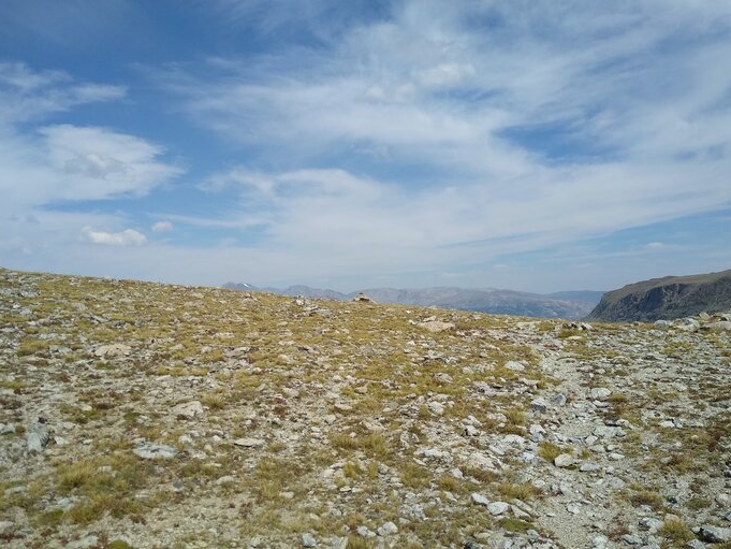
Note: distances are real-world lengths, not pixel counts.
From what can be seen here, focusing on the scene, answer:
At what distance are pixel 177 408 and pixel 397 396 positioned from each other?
8755mm

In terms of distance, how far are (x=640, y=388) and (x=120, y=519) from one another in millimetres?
19927

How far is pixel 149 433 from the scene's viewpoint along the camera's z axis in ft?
45.1

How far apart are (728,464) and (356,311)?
2609 cm

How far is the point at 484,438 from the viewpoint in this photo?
1532 centimetres

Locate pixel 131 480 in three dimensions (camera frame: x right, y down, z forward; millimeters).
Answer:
(-6156, 5437, 11326)

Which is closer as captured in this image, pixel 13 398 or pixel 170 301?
pixel 13 398

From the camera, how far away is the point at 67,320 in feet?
79.4

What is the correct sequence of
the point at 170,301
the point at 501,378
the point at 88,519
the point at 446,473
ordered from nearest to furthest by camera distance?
the point at 88,519
the point at 446,473
the point at 501,378
the point at 170,301

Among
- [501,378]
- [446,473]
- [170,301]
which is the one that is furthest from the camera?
[170,301]

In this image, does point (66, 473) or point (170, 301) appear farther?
point (170, 301)

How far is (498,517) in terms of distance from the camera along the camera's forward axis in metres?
11.1

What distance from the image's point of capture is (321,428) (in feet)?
51.6

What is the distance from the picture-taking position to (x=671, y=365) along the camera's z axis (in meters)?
22.0

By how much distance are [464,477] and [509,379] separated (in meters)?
9.05

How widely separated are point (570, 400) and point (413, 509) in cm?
1076

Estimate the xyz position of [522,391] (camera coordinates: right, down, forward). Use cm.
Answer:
(698, 524, 1962)

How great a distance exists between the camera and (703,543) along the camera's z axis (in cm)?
987

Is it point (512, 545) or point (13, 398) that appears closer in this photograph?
point (512, 545)

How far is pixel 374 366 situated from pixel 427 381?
303 cm

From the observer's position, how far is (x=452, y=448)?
14.6 m

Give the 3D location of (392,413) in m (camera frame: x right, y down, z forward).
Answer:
(1.05, 5.48, 17.22)

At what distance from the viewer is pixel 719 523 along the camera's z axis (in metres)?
10.5
